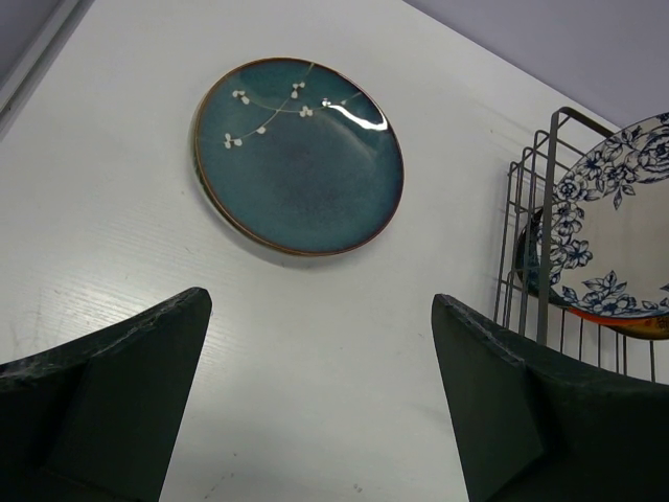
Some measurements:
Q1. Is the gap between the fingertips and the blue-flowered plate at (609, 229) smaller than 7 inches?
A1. No.

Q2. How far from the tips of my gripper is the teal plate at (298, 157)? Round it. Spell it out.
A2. Twelve inches.

